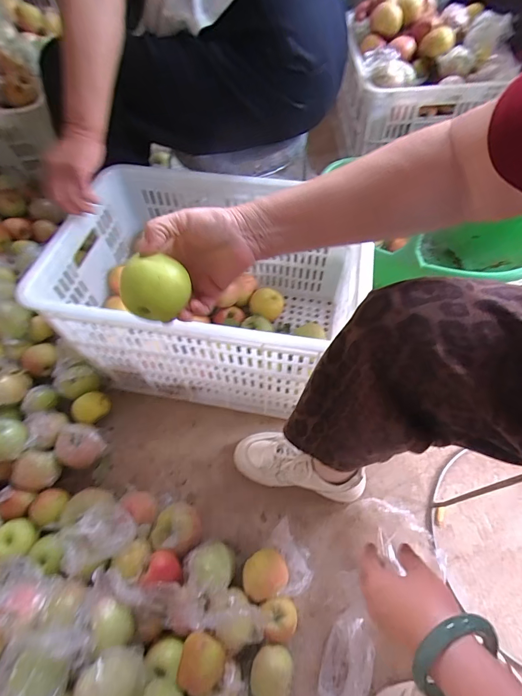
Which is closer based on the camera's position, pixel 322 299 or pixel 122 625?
pixel 122 625

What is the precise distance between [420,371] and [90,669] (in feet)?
1.744

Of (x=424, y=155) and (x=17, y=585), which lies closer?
(x=424, y=155)

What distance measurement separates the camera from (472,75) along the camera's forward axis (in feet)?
2.657

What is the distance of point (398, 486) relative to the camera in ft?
2.104

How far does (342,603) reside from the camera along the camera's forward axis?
0.555 m

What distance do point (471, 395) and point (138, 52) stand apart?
26.62 inches

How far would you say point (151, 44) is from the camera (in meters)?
0.553

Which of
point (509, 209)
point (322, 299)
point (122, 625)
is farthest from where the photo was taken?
point (322, 299)

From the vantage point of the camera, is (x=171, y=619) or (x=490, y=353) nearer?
(x=490, y=353)

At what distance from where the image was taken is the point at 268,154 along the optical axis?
0.665 metres

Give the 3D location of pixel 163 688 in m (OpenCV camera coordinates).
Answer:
(-0.125, 0.437, 0.444)

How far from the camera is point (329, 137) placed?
1.179 meters

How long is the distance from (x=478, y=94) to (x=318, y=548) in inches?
40.69

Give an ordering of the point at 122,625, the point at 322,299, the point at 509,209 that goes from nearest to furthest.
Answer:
1. the point at 509,209
2. the point at 122,625
3. the point at 322,299

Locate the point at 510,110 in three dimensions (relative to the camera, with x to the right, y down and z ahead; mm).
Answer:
(169, -160, 233)

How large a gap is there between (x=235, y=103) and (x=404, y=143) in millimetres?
395

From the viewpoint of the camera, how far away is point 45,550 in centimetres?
56.4

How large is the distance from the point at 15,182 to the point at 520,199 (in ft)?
3.676

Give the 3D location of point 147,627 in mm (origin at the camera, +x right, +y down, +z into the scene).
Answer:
(-165, 407, 502)

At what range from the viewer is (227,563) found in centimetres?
53.7

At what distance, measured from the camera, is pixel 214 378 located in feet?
2.113

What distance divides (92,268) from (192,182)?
249mm
